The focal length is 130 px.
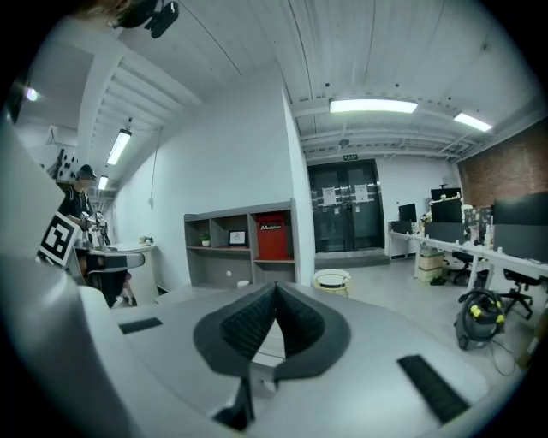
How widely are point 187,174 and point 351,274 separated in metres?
3.232

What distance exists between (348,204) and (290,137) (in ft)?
9.618

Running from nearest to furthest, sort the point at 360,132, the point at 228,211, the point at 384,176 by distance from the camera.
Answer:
the point at 228,211 → the point at 360,132 → the point at 384,176

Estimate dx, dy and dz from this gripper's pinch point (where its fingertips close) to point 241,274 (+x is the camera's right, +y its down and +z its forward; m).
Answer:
(-0.248, 0.360, 0.798)

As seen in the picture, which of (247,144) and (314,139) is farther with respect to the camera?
(314,139)

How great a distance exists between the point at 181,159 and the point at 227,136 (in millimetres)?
662

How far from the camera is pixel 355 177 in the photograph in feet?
10.254

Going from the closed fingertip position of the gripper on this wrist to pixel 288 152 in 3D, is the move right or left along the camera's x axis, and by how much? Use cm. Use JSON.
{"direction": "right", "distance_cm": 8.9}

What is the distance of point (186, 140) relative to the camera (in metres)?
1.162

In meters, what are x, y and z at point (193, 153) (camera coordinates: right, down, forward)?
(-0.833, -0.665, 1.103)

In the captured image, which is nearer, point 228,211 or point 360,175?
point 228,211

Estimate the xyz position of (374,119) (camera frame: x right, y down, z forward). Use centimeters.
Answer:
(173.2, -175.5, 160.1)

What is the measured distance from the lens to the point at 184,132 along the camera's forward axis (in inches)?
46.79

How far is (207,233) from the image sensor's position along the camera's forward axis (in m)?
0.967

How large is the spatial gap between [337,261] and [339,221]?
40.77 inches

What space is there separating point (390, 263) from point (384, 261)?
0.220 metres

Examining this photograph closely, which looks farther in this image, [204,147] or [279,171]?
[204,147]

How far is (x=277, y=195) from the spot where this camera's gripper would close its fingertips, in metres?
0.759

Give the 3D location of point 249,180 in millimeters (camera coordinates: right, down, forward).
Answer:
(-190, -273, 897)

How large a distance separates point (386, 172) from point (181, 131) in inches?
173.45

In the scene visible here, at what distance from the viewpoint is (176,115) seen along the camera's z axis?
4.205ft

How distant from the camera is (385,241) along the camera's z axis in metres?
2.757

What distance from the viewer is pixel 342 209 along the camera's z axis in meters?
3.241

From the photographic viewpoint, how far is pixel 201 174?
1.048m

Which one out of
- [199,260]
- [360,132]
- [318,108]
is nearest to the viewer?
[199,260]

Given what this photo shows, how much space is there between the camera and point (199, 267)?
3.296 feet

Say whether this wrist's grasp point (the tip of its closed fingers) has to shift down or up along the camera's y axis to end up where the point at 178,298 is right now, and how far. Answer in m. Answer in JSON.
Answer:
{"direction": "down", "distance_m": 0.509}
